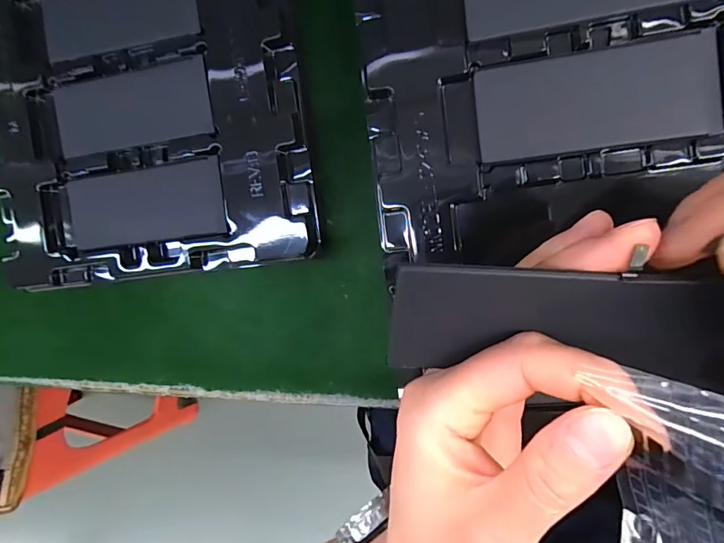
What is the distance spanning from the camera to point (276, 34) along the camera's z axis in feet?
0.863

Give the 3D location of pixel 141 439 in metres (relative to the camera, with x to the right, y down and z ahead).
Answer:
(-0.473, 0.360, 1.021)

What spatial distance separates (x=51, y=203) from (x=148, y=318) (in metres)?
0.101

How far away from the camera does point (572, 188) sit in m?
0.223

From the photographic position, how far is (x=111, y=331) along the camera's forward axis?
354 millimetres

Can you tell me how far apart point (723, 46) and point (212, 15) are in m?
0.271

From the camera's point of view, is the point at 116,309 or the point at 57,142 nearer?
the point at 57,142

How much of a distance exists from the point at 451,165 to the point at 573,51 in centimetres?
8.1

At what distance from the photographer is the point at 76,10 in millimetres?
291

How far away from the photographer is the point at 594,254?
0.133 metres

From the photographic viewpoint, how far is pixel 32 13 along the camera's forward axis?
298 millimetres

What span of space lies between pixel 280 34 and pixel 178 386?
0.247 m

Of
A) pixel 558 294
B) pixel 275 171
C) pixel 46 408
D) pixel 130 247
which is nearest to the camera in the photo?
pixel 558 294

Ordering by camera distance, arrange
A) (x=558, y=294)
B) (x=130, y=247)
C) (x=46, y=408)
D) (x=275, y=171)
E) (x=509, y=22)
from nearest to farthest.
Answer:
(x=558, y=294), (x=509, y=22), (x=275, y=171), (x=130, y=247), (x=46, y=408)

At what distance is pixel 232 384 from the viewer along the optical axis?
32.8cm

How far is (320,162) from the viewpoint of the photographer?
301 millimetres

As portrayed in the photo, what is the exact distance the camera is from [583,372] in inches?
5.08

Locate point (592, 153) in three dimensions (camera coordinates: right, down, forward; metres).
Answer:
(0.114, -0.058, 0.218)

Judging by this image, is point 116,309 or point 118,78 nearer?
point 118,78

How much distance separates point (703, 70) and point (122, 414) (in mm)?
1276

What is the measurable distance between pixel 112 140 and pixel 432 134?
0.212 m

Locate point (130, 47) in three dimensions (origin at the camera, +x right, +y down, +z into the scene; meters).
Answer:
(-0.147, -0.143, 0.288)

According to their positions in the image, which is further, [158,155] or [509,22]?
[158,155]
